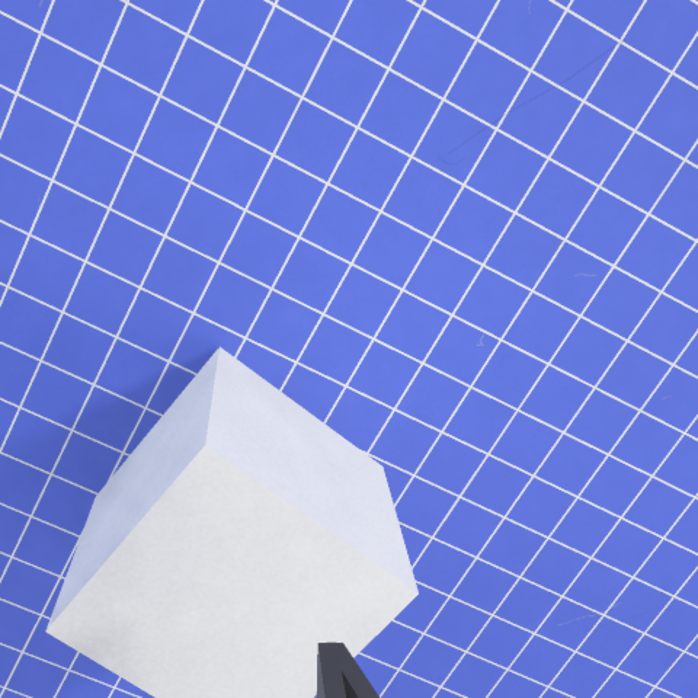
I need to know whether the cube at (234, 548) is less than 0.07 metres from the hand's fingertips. Yep
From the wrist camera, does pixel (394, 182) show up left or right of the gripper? right
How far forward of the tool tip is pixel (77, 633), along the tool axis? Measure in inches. 1.0
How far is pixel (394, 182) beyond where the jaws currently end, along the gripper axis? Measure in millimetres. 65
